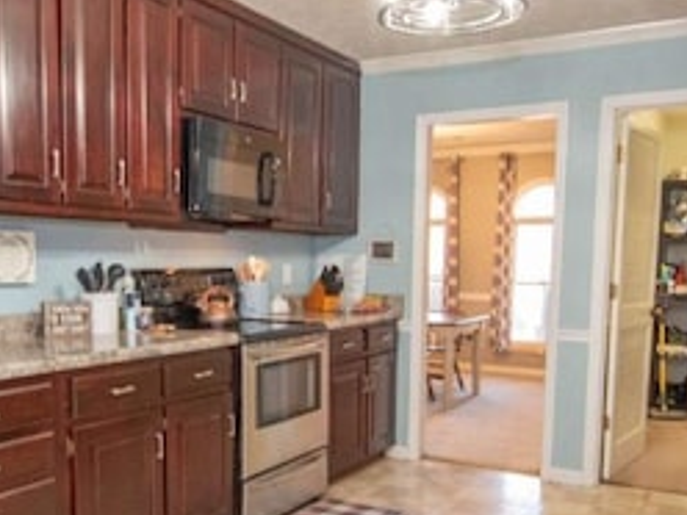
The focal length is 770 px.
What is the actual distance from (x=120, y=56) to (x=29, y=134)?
1.82ft

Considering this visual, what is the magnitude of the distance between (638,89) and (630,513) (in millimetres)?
2114

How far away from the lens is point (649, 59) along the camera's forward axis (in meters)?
4.06

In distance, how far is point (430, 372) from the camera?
6.76 m

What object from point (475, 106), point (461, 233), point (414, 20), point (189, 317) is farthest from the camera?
point (461, 233)

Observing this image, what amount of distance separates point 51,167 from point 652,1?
2.71 meters

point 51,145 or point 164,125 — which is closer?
point 51,145

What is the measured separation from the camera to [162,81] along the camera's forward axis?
323 centimetres

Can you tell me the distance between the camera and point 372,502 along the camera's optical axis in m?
3.79

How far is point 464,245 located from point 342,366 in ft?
15.3

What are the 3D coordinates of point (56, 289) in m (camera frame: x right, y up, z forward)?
(-1.21, -0.14, 3.16)

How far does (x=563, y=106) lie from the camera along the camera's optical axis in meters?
4.24

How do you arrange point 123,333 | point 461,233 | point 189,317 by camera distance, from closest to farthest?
point 123,333 → point 189,317 → point 461,233

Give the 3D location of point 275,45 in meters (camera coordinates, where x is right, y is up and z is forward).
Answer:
(-0.36, 1.05, 3.96)

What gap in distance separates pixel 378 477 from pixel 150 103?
7.71ft

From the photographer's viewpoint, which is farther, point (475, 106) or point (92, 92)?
point (475, 106)

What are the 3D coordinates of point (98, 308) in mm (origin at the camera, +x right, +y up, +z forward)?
(-1003, -216, 3059)

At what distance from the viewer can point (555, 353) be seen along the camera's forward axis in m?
4.26

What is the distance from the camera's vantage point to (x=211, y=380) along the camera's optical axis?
3105mm

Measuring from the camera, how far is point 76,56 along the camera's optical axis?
2.83m

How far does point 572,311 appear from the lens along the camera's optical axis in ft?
13.9

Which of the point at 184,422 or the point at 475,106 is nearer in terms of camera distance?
the point at 184,422

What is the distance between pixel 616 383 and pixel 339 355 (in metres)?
1.55
